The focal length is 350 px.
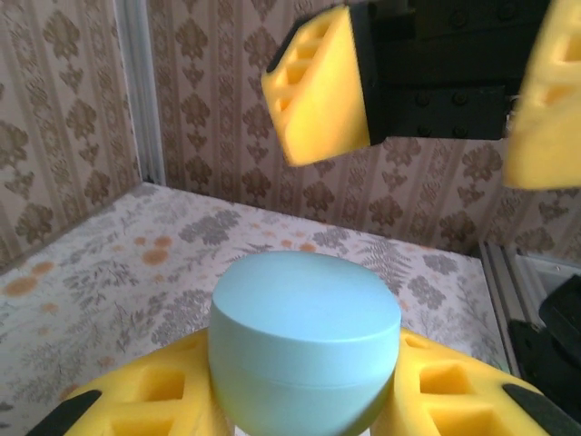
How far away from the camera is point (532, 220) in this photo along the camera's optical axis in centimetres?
64.2

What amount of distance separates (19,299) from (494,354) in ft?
2.105

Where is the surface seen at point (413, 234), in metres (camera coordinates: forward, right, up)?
(0.727, 0.247, -0.033)

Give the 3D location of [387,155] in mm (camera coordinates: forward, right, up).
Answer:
(662, 175, 118)

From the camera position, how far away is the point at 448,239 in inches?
27.88

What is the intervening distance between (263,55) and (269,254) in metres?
0.636

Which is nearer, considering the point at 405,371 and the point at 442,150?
the point at 405,371

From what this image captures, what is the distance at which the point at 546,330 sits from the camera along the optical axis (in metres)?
0.480

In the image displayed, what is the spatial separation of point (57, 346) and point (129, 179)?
17.72 inches

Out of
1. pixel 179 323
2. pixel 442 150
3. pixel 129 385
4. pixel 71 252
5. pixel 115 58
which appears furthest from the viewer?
pixel 115 58

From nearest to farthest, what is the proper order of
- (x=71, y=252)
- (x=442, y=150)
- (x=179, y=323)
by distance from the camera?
1. (x=179, y=323)
2. (x=71, y=252)
3. (x=442, y=150)

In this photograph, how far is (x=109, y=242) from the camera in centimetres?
59.2

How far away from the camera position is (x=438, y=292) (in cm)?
56.0

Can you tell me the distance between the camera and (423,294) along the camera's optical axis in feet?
1.807

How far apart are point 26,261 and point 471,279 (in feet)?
2.344

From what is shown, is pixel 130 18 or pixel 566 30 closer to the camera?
pixel 566 30

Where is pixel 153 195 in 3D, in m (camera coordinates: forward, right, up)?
(0.736, -0.292, 0.048)

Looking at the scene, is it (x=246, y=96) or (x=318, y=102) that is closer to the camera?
(x=318, y=102)

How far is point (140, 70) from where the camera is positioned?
70.4 centimetres

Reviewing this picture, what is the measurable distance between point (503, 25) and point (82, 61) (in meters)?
0.682

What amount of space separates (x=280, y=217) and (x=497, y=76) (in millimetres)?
583

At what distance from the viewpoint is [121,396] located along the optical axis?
0.199 feet

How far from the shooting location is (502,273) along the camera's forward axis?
61.1 cm
